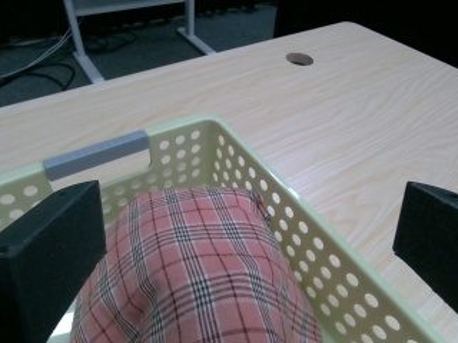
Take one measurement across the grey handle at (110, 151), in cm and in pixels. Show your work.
Real span ≈ 7.7 cm
Edge pixels: (47, 171), (148, 139)
Span in pixels = √((148 - 47)² + (171 - 139)²) = 106 px
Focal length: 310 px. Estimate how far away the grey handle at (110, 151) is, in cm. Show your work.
Distance from the camera = focal length · real span / span in pixels = 310 · 7.7 / 106 = 22.5 cm
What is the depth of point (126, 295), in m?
0.19
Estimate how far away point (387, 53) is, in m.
0.59
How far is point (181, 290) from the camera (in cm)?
16.6
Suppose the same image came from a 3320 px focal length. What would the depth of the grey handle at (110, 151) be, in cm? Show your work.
Distance from the camera = focal length · real span / span in pixels = 3320 · 7.7 / 106 = 241.2 cm
